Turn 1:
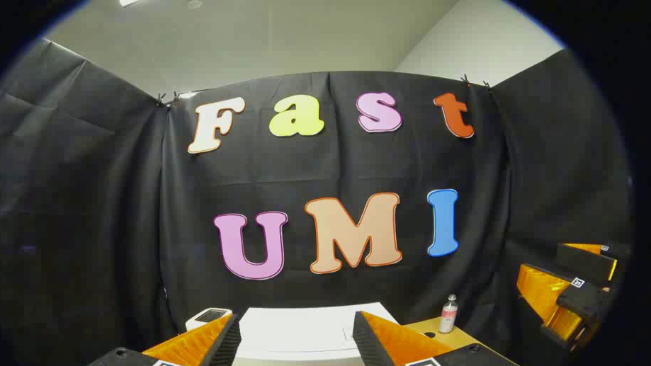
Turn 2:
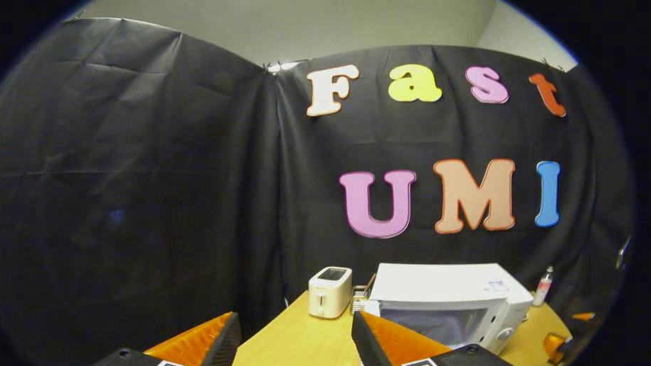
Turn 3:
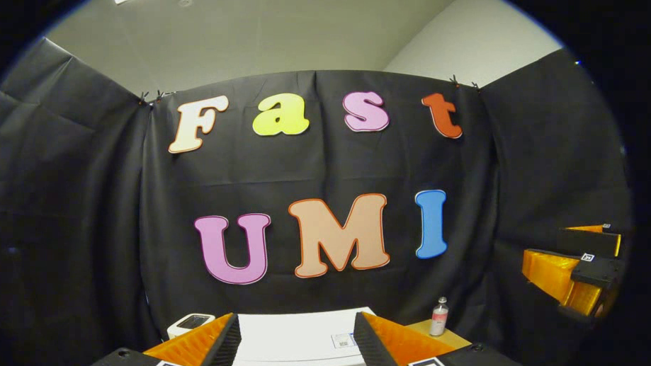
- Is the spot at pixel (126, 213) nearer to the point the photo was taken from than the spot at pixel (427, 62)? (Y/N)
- Y.
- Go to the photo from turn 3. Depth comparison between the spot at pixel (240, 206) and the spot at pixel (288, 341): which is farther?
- Looks like the spot at pixel (240, 206).
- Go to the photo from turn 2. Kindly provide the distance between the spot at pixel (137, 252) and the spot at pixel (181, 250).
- Roughly 0.149 metres.
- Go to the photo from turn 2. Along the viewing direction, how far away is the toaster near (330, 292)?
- I'd estimate 0.646 metres.
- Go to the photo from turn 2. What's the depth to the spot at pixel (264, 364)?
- Maybe 0.386 metres.
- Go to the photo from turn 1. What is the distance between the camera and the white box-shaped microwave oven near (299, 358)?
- I'd say 0.302 metres.
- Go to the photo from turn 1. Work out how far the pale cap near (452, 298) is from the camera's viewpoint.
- Depth: 0.618 metres.
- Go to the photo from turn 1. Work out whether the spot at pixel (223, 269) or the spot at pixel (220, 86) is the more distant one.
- The spot at pixel (220, 86) lies farther out.
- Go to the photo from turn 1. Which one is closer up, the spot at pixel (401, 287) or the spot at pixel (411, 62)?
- Pretty sure it's the spot at pixel (401, 287).
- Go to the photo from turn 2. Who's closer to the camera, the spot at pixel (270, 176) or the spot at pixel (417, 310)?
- The spot at pixel (417, 310) is nearer.
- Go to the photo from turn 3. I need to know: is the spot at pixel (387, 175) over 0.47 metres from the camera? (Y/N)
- Y.
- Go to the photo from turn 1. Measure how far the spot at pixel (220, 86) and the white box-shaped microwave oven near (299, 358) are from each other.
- Looks like 1.277 metres.
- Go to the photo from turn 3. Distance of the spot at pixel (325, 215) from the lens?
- About 0.778 metres.
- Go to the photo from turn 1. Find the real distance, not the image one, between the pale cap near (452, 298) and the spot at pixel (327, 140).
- My estimate is 0.823 metres.
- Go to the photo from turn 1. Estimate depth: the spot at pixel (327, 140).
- 0.881 metres or so.
